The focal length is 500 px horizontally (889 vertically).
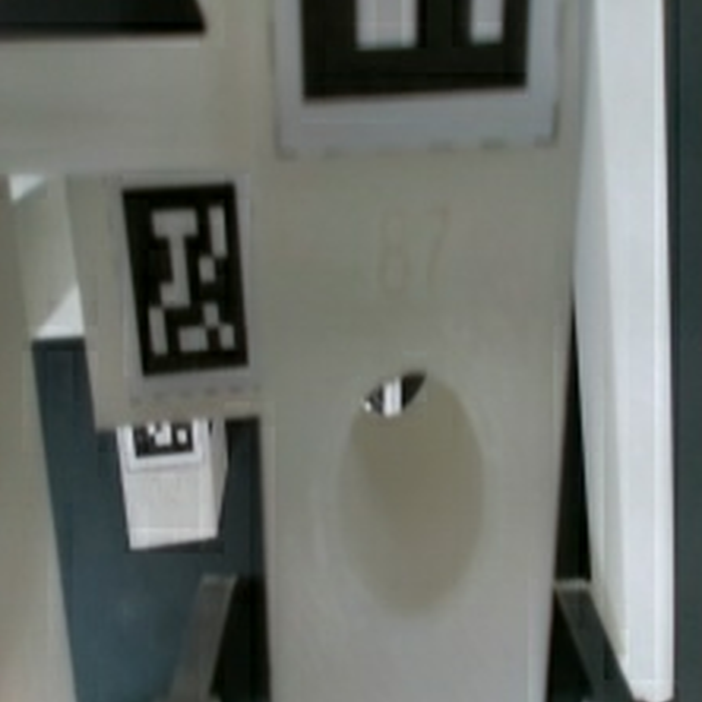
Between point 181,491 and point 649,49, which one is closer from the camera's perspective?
point 649,49

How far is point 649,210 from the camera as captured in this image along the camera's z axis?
166 mm

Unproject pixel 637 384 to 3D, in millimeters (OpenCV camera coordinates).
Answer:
(103, 7, 180)

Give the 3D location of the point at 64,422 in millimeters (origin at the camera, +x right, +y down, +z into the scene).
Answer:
(-114, 16, 202)

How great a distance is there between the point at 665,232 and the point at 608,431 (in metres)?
0.044

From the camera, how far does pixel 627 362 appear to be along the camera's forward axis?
178 millimetres

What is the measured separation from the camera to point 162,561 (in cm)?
21.8

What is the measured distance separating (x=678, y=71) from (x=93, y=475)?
0.247m

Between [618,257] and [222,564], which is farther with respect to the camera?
[222,564]

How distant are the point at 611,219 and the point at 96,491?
0.205 metres

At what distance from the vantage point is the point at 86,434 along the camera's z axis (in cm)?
20.4

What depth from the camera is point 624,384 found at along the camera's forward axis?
0.589 ft

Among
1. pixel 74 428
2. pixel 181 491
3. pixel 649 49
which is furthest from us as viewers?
pixel 74 428

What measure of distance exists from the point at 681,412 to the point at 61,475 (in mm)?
264

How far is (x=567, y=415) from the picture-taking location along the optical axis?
213mm

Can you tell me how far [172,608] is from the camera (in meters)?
0.223

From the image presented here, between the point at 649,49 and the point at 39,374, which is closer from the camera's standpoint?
the point at 649,49

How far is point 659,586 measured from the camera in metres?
0.201

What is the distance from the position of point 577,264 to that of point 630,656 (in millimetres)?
96

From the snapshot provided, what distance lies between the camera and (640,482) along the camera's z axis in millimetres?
189

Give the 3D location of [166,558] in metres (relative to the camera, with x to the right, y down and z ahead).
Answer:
(-0.080, 0.050, 0.218)

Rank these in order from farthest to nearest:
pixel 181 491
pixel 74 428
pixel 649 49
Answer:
pixel 74 428 → pixel 181 491 → pixel 649 49

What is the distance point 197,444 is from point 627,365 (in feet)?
0.501
